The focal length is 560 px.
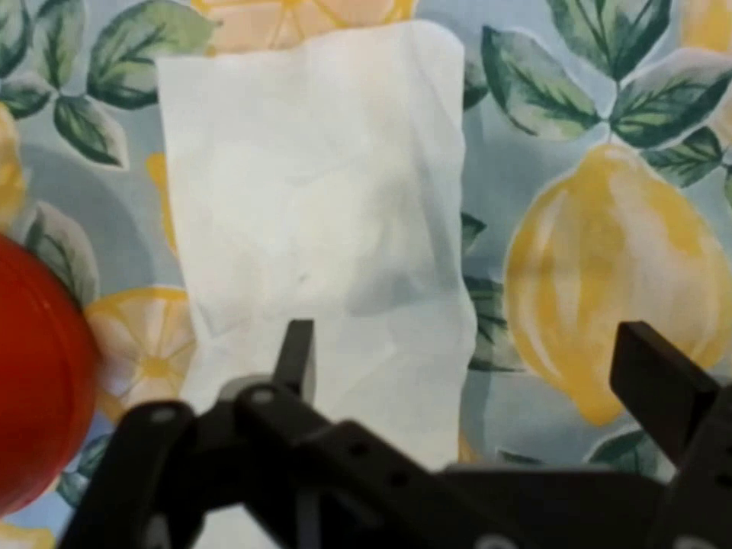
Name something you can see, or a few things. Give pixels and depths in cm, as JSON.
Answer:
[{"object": "lemon-print tablecloth", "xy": [597, 289], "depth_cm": 18.6}]

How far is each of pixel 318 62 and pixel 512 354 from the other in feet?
0.395

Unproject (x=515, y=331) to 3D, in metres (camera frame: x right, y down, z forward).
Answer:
(0.052, 0.020, 0.196)

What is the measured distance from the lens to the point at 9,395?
17.8 cm

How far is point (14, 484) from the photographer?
0.188 metres

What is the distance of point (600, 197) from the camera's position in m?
0.180

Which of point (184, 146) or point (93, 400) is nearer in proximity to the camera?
point (184, 146)

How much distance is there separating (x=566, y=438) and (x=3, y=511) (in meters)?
0.200

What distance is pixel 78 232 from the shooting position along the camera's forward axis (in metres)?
0.221

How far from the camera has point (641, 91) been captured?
17.3cm

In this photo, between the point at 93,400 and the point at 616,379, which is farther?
the point at 93,400

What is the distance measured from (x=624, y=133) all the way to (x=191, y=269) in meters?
0.149

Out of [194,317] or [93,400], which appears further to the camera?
[93,400]

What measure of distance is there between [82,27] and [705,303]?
0.237 metres

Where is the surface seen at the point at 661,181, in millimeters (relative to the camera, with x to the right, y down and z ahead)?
(93, -29, 176)

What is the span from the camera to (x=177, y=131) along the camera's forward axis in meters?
0.191

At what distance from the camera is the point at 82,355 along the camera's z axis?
0.211 m

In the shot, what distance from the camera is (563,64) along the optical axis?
0.574ft
